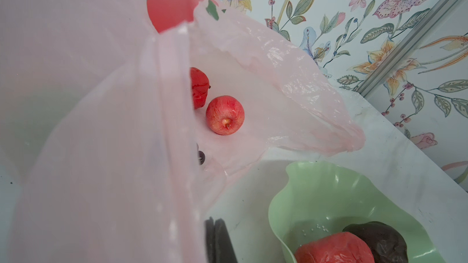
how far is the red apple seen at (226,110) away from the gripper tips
The fingertips are 21.4 cm from the red apple seen at (226,110).
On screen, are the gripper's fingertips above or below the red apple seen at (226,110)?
In the photo, the gripper's fingertips are below the red apple seen at (226,110).
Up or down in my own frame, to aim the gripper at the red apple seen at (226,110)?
To aim directly at the red apple seen at (226,110), the end effector must shift, in its own frame, down.
